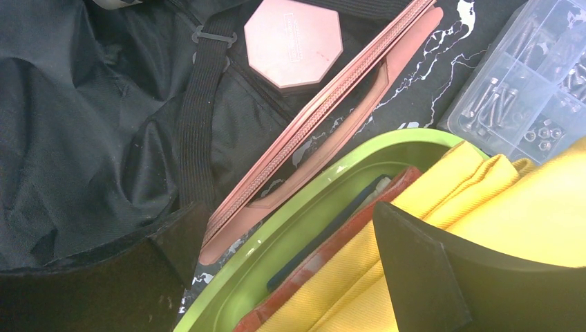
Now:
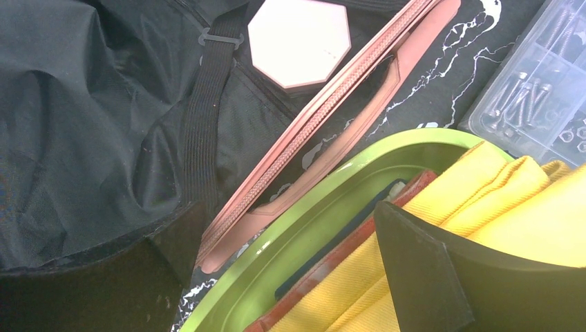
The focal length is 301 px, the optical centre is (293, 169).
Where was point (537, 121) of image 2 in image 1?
[506, 122]
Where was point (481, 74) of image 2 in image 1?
[458, 78]
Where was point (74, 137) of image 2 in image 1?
[61, 133]
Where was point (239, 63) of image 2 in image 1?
[232, 61]
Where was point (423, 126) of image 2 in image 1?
[405, 125]
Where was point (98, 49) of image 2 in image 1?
[85, 43]
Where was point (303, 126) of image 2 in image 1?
[302, 125]
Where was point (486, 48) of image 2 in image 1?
[462, 54]
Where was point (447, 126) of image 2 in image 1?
[427, 126]
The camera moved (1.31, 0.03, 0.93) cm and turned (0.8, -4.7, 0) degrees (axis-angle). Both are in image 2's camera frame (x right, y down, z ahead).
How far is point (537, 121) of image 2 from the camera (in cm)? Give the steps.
Same point in image 1: (506, 122)
Lens distortion: small
With the camera's turn undone = (506, 122) rotated by (-0.8, 4.7, 0) degrees = (545, 123)
Disparity in x = 545 - 537 = 8 px, too small to triangulate
Depth ≈ 20.8 cm
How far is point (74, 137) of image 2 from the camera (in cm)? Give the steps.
Same point in image 1: (61, 133)
Lens distortion: small
With the camera's turn undone = (61, 133) rotated by (-0.8, 4.7, 0) degrees = (98, 139)
Disparity in x = 98 - 74 = 24 px
Pixels from centre = 98 - 293 = -195 px
Depth = (focal length × move right - pixels from centre × move ahead) / disparity = (301 × 1.31 - (-195) × 0.93) / 24 = (394.31 - (-181.35)) / 24 = 575.66 / 24 = 24.0 cm
